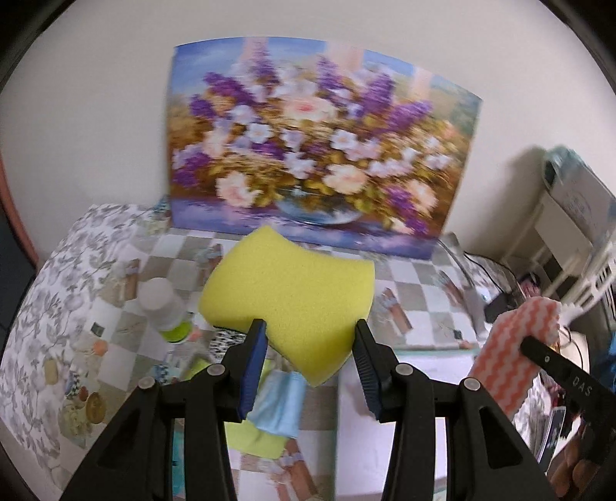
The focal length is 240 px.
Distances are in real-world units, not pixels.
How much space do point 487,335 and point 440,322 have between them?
0.14 metres

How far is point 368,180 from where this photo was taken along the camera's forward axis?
41.1cm

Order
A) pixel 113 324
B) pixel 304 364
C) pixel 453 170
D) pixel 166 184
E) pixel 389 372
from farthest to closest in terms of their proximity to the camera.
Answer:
pixel 166 184 > pixel 453 170 > pixel 113 324 > pixel 304 364 > pixel 389 372

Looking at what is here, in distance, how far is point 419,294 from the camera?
1.423 feet

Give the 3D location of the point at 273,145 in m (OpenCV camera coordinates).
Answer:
(-0.060, -0.212, 0.377)

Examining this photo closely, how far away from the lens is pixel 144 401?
0.178ft

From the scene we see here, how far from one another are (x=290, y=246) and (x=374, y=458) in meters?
0.30

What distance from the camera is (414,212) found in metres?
0.44

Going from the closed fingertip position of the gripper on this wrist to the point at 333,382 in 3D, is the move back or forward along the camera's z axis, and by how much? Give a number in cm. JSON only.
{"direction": "forward", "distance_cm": 18.1}

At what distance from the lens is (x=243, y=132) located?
0.36 m

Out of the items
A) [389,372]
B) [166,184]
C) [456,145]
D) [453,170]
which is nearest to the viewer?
[389,372]

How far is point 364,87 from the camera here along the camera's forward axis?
0.31 metres

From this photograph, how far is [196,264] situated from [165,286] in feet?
0.53

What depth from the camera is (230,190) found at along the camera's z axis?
1.396 feet

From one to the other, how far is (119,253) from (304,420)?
0.49 m

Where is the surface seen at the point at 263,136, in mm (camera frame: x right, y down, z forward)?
(-77, -225, 367)

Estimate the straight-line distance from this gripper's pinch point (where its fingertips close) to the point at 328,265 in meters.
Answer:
0.04

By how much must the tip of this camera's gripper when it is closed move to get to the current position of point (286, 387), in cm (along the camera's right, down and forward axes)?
(-2.6, 12.0, 13.9)

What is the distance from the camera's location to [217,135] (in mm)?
361

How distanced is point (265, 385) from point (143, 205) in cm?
55.0

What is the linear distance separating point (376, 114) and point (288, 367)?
0.43m

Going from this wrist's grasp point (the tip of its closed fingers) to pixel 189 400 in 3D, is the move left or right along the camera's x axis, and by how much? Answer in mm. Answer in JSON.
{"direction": "left", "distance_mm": 37}

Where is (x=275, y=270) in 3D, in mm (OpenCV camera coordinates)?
(-19, 3, 139)

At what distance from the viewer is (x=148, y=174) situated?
1.512 feet

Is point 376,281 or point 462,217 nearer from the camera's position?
point 376,281

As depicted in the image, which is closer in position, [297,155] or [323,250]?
[297,155]

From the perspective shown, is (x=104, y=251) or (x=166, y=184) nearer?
(x=104, y=251)
